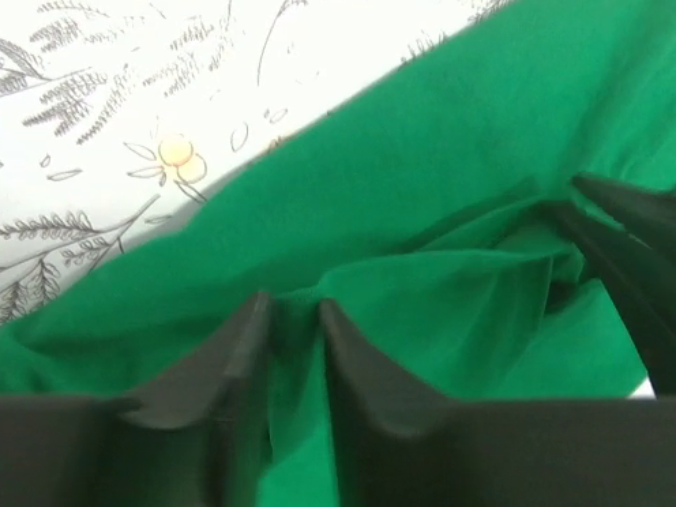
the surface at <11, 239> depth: 14.5 cm
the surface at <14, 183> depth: 14.1 cm
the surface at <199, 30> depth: 15.5 cm
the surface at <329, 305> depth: 13.5 cm
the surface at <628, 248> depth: 19.8 cm
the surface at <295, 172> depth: 18.0 cm
